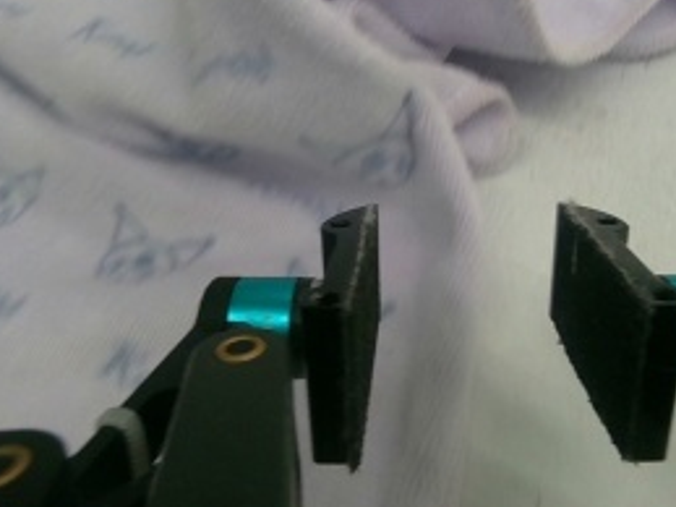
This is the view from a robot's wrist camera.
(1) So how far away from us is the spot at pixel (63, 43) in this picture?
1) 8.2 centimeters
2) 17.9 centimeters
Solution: 2) 17.9 centimeters
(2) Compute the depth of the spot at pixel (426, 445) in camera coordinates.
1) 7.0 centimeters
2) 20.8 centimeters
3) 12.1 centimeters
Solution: 3) 12.1 centimeters
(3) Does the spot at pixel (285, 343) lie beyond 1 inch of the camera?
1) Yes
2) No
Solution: 1) Yes
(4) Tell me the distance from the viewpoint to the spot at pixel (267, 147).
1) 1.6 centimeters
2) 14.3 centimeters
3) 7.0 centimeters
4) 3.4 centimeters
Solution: 2) 14.3 centimeters
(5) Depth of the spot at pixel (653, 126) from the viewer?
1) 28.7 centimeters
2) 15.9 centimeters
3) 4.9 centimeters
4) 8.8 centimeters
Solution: 2) 15.9 centimeters
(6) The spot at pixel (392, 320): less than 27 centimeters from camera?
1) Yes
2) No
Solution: 1) Yes
